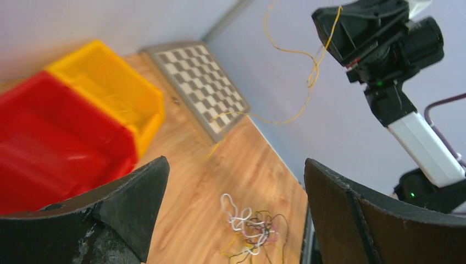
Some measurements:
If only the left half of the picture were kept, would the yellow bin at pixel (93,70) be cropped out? no
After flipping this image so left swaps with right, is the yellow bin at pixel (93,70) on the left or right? right
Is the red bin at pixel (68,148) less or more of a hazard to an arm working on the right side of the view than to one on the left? less
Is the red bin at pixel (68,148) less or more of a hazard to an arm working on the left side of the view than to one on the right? more
